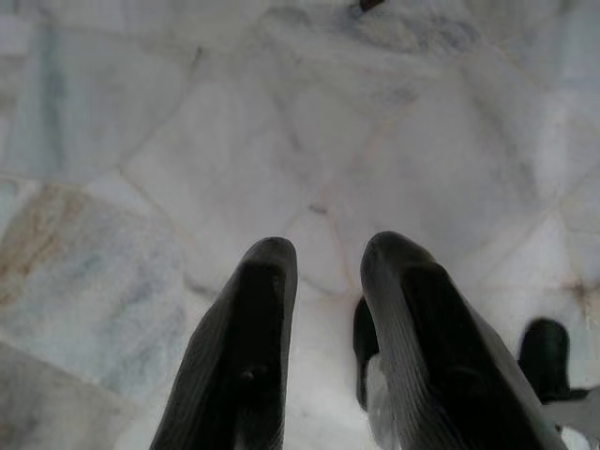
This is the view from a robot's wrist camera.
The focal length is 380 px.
Q1. what is distance of point (464, 105) to the camera
A rough figure will do.
A1. 65 cm

Q2. Find the depth of point (314, 305). A rough figure will do.
A2. 63 cm

Q3. Tell me how far into the scene point (498, 134) sits, measured from the camera. A rough figure will do.
A3. 64 cm

Q4. What's the depth to point (131, 308)? A rough figure will do.
A4. 66 cm

Q5. Any idea how far point (464, 105) is from point (52, 288)? A rough figure will do.
A5. 79 cm

Q6. What's the camera's distance to point (332, 195)? A rough figure will do.
A6. 65 cm

Q7. Compute the norm of the vector from point (314, 305) to point (131, 409). A rough figure will do.
A7. 36 cm

